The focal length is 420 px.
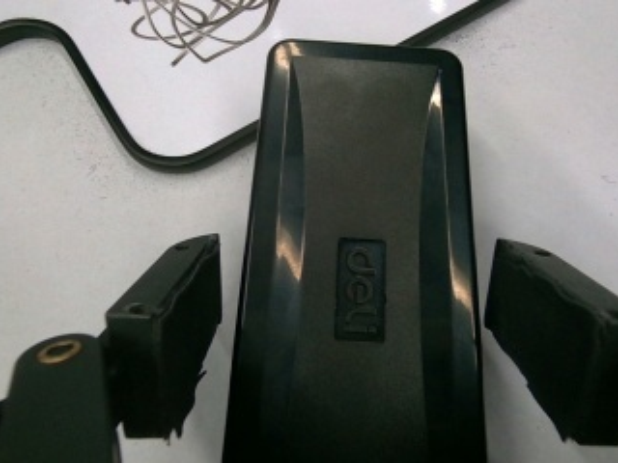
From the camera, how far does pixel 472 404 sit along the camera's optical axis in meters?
0.072

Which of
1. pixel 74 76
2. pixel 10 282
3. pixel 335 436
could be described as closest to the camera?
pixel 335 436

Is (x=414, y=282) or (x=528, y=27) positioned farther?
(x=528, y=27)

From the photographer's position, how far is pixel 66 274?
11.7 cm

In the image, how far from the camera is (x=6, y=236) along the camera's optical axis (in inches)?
4.78

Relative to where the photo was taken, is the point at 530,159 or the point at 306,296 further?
the point at 530,159

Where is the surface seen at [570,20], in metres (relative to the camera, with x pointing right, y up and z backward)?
(0.093, 0.075, -0.147)

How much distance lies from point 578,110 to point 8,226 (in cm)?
17.9

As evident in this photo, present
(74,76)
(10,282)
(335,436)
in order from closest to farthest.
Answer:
(335,436), (10,282), (74,76)

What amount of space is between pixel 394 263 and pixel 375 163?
20 mm

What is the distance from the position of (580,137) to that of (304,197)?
10.3cm

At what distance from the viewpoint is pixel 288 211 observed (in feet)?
0.260

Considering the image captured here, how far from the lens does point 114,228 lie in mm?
121

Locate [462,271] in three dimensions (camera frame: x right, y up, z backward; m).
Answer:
(0.028, -0.007, -0.077)

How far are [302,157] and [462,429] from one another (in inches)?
2.23

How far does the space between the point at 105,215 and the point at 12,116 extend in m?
0.050

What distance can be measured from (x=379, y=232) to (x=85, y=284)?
0.279ft

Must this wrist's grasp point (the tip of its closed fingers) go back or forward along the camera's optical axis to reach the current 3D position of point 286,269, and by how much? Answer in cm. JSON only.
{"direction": "back", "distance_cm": 3.6}

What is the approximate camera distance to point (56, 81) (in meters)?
0.140

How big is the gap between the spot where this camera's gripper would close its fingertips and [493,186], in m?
0.052

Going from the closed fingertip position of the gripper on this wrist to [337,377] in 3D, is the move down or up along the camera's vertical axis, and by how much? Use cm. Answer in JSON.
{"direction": "down", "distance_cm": 1.9}

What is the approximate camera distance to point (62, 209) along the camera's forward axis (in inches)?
4.88

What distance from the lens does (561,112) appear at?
0.134m

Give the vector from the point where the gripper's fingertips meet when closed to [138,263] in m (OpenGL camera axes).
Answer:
(-0.057, -0.002, -0.005)

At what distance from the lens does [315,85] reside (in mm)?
86

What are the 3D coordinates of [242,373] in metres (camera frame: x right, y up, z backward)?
(-0.011, -0.025, -0.073)

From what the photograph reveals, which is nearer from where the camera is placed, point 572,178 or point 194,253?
point 194,253
